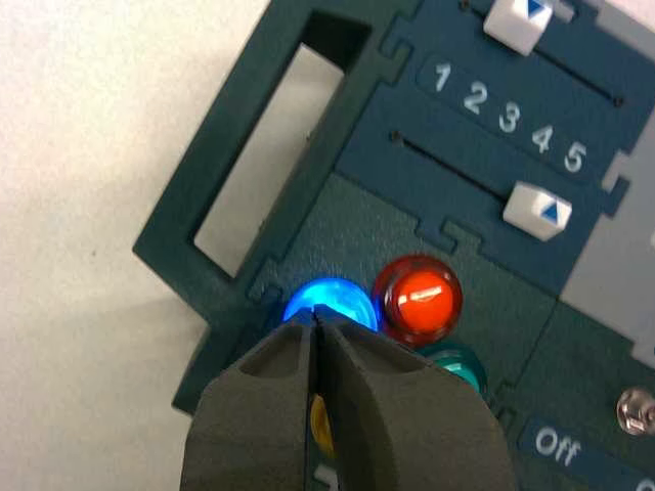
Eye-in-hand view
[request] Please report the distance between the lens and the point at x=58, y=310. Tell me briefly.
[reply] It's roughly 21.7 centimeters from the lens.
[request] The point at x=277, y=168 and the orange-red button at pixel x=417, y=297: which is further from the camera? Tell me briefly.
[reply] The point at x=277, y=168 is further.
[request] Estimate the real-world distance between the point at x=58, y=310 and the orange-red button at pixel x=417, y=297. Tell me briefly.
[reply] roughly 18.1 centimeters
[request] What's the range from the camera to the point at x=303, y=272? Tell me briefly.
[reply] Maybe 15.5 centimeters.
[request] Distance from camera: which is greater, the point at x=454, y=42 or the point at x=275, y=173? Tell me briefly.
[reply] That would be the point at x=275, y=173.
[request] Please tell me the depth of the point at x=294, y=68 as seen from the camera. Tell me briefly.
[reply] About 24.0 centimeters.
